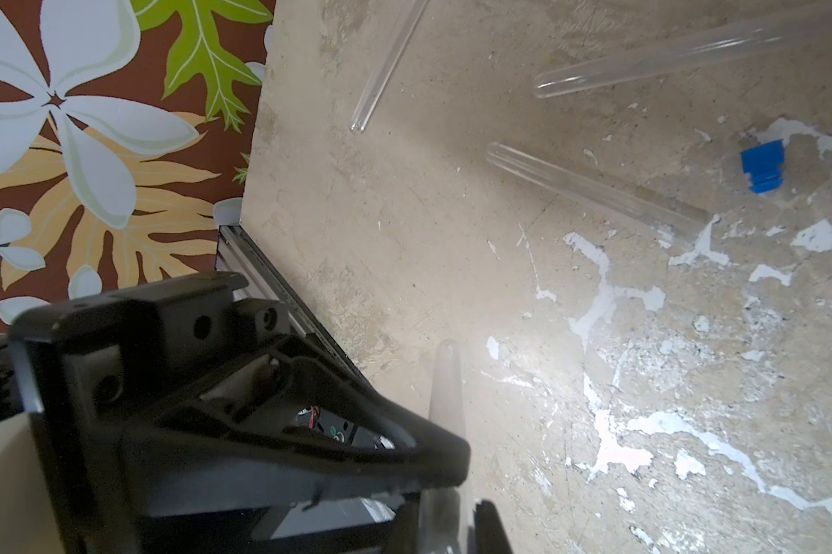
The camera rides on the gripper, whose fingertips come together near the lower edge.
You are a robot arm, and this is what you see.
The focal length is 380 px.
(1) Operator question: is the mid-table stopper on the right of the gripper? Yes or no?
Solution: Yes
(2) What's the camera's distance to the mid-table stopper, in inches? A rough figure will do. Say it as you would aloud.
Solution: Seven inches
